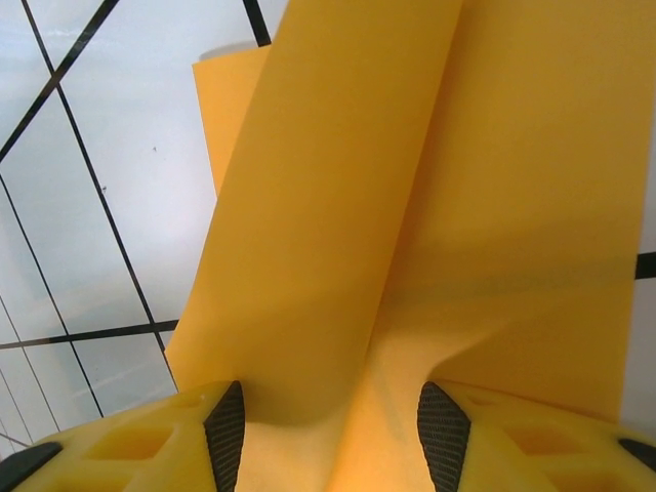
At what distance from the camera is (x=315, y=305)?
89mm

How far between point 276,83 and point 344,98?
18 millimetres

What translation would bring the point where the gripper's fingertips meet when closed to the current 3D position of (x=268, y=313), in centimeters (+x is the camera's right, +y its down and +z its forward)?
(-1.6, -2.0, 0.1)

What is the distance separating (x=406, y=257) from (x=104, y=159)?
11.9cm

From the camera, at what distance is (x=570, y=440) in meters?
0.064

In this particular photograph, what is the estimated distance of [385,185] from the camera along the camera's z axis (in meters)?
0.081

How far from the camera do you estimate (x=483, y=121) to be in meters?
0.068

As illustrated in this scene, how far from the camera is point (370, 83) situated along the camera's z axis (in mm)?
77

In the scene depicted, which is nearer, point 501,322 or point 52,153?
point 501,322

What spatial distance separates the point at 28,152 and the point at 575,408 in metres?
0.224

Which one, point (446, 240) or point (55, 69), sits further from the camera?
point (55, 69)

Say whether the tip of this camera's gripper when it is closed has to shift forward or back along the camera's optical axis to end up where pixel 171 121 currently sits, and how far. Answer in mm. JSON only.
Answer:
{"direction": "forward", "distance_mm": 23}

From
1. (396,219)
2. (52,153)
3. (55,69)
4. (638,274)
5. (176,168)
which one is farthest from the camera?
(52,153)

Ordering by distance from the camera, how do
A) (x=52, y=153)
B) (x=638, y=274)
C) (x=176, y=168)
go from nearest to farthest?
(x=638, y=274) → (x=176, y=168) → (x=52, y=153)

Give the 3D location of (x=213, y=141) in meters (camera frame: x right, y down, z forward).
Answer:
(-0.030, -0.029, 0.107)

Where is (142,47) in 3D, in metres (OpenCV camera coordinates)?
(-0.053, -0.058, 0.114)

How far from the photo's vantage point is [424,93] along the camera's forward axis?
7.2 centimetres

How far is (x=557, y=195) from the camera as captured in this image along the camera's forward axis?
0.065m

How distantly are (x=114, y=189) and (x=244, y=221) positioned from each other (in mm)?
76

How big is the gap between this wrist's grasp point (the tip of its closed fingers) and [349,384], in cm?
0.5

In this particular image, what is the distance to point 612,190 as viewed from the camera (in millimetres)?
61

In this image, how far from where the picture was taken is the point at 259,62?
90 millimetres

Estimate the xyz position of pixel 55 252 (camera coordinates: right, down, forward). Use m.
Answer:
(-0.134, 0.001, 0.197)

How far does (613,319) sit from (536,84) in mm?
40

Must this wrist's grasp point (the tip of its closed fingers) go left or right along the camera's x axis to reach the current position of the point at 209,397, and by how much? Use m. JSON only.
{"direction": "left", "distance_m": 0.025}
